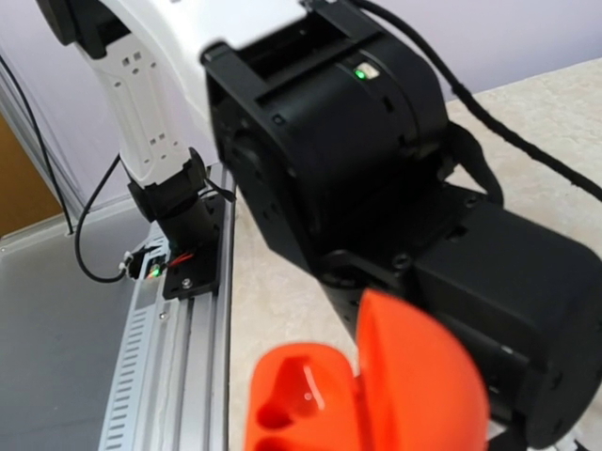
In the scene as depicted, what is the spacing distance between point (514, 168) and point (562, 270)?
45.4 cm

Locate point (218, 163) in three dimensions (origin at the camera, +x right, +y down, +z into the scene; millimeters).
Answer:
(-131, -105, 806)

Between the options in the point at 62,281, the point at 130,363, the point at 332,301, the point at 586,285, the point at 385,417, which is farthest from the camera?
the point at 62,281

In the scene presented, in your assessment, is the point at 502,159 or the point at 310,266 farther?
the point at 502,159

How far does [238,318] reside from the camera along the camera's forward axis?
0.494 m

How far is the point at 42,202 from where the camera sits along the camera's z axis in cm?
146.1

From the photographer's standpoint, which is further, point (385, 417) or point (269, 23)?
point (269, 23)

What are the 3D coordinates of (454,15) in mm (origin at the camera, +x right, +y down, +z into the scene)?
(247, -328, 692)

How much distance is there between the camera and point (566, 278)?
0.127 metres

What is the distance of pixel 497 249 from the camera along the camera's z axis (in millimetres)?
147

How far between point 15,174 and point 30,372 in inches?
42.72

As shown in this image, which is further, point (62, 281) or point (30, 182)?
point (30, 182)

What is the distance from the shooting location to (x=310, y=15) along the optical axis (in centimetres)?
17.5

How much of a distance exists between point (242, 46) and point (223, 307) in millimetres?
382

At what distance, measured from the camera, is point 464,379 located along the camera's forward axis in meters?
0.067

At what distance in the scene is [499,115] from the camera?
2.105 feet

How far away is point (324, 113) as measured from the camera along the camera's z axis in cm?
15.0

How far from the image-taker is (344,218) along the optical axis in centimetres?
17.1

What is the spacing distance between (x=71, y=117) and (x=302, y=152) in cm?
70.5

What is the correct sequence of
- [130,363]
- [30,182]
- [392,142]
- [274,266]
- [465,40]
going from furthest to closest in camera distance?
1. [30,182]
2. [465,40]
3. [274,266]
4. [130,363]
5. [392,142]

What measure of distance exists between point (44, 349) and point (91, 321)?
7.1cm

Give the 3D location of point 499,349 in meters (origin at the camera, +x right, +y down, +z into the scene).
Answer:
(0.062, 0.038, 0.139)

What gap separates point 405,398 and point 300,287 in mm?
438
